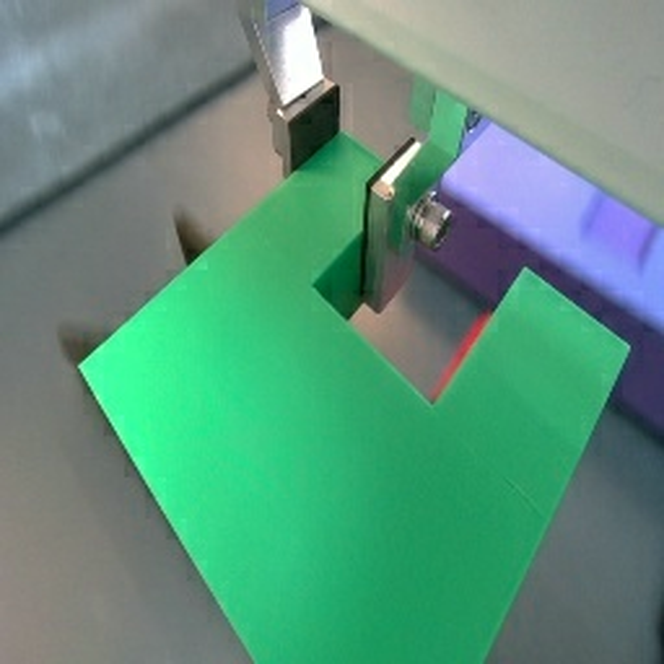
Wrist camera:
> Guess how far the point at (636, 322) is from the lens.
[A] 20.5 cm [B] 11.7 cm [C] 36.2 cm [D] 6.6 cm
A
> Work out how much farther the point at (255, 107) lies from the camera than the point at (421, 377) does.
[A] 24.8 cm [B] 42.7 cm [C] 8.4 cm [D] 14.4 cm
D
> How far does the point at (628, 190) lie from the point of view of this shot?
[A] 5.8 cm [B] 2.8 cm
A
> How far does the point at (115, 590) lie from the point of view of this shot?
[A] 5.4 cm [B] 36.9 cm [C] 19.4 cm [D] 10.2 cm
C
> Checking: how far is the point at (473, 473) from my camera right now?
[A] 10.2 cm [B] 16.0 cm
A
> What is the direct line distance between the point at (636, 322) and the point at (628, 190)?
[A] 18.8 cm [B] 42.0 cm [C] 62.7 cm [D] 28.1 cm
A
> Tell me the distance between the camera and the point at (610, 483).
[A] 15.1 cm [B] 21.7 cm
B
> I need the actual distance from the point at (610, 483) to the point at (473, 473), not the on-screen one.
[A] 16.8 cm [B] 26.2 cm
A
